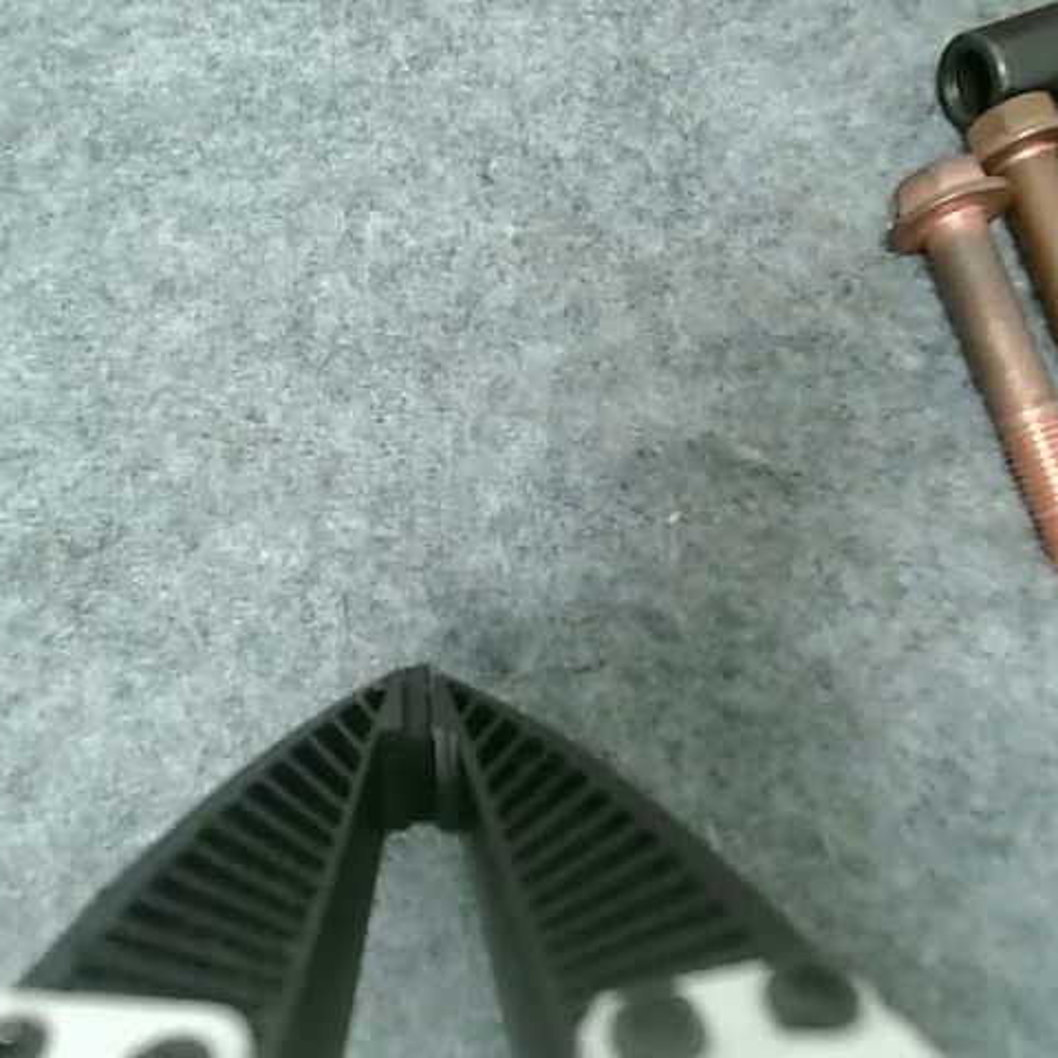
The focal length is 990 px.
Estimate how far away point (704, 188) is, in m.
0.187
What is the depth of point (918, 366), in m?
0.176
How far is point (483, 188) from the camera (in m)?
0.187
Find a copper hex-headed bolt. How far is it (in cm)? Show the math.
Location: (946, 203)
Endpoints: (934, 163), (1051, 558)
Span in pixels = √((1051 - 934)² + (558 - 163)²) = 412 px
True span ≈ 7.0 cm
Depth = focal length × true span / span in pixels = 990 × 7.0 / 412 = 16.8 cm
